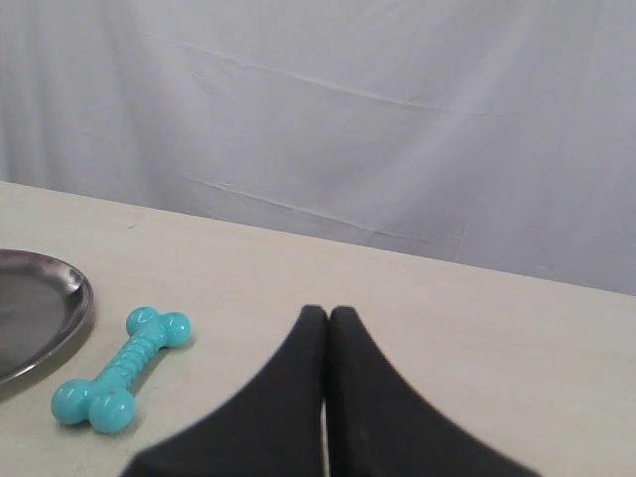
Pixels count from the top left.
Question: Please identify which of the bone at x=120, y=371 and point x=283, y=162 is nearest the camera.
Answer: the bone at x=120, y=371

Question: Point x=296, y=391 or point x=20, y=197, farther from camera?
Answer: point x=20, y=197

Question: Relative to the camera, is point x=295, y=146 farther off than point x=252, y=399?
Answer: yes

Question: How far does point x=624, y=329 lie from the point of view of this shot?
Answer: around 58.2 centimeters

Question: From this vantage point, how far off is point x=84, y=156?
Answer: around 111.5 centimeters

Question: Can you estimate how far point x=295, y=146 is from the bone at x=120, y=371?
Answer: around 73.8 centimeters

